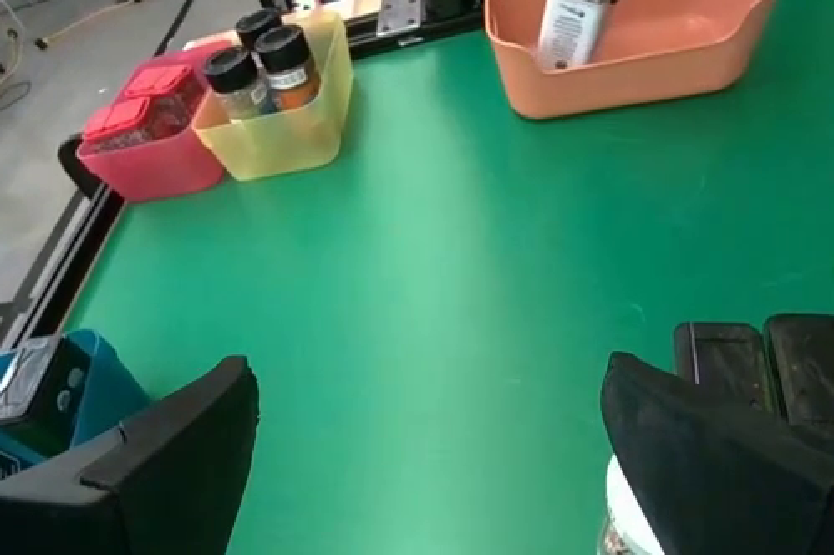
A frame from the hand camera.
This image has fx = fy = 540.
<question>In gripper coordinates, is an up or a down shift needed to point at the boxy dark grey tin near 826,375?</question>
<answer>down</answer>
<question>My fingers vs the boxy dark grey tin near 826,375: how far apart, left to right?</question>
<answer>0.152 m to the right</answer>
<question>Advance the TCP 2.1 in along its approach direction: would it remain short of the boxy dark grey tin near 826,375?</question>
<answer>yep</answer>
